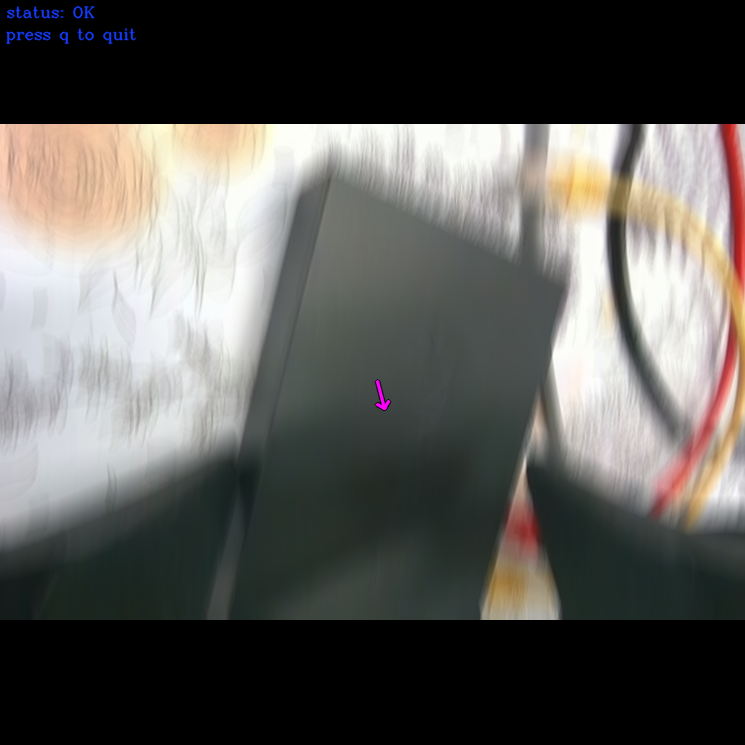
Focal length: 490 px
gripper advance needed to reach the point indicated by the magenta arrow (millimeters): 9
